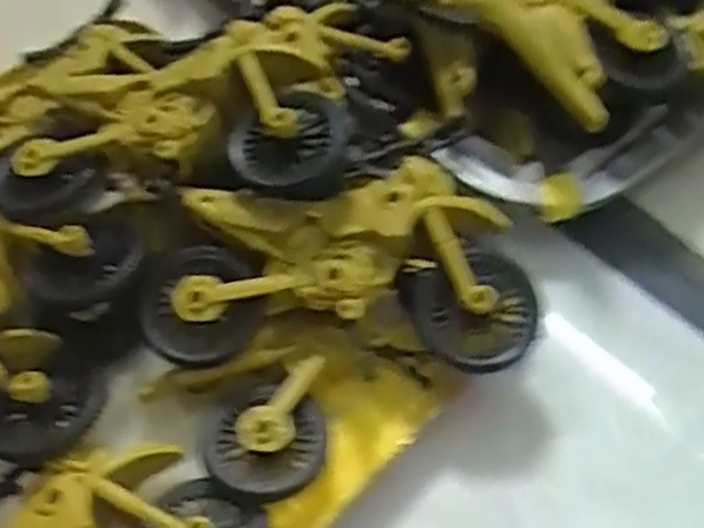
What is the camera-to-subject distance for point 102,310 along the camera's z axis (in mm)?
259

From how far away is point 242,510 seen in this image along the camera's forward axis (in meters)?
0.236

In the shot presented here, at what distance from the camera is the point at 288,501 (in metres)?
0.242

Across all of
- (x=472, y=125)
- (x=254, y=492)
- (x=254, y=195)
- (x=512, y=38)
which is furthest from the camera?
(x=472, y=125)

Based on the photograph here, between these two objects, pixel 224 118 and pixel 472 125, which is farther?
pixel 472 125

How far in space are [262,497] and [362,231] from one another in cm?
8.4

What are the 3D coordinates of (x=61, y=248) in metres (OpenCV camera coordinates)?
(-0.089, -0.005, 0.254)

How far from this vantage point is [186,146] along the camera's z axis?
26.2 centimetres

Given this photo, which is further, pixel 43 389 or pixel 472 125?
pixel 472 125

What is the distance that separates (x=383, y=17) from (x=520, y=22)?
0.167ft

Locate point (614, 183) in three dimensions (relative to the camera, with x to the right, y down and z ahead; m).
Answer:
(0.094, -0.029, 0.299)

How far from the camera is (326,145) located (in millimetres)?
251

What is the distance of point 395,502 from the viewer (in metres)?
0.245

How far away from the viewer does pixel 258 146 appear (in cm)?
25.4

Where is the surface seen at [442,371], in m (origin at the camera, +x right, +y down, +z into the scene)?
(0.029, 0.035, 0.267)

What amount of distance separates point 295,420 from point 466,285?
0.210 feet

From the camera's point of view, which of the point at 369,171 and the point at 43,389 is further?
the point at 369,171

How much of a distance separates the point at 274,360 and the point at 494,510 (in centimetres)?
8.0

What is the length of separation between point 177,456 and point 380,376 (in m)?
0.066

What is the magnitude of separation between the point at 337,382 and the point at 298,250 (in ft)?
0.140

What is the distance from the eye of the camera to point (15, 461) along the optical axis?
0.775 feet

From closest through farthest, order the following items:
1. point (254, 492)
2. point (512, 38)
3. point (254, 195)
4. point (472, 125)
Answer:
point (254, 492) < point (254, 195) < point (512, 38) < point (472, 125)

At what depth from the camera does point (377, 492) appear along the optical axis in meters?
0.244
